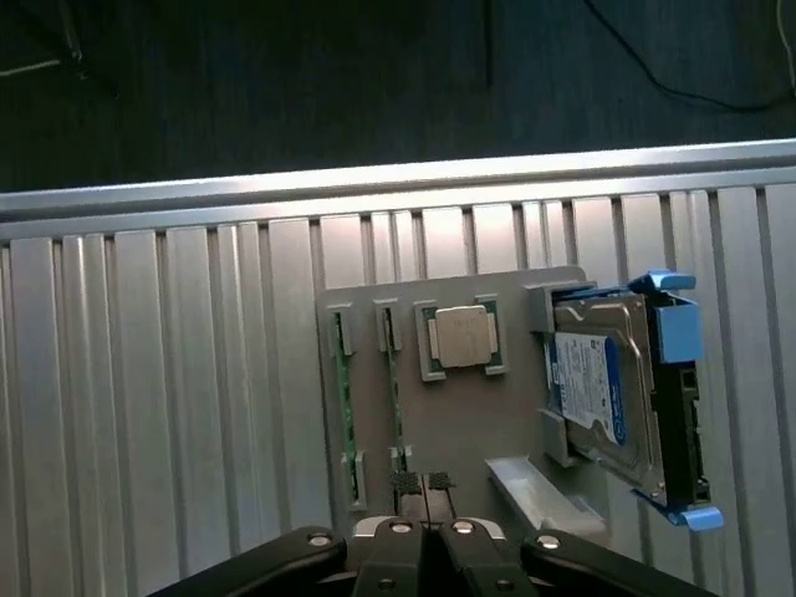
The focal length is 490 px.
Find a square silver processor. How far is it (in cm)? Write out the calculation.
Position in the image: (463, 330)
Opposite edges: (430, 340), (493, 332)
Apparent size = √((493 - 430)² + (340 - 332)²) = 64 px
True size ≈ 4.7 cm
Distance from the camera = focal length · true size / apparent size = 490 · 4.7 / 64 = 36.0 cm
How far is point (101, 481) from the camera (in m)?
0.369
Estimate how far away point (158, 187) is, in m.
0.376
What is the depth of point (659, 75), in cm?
129.8
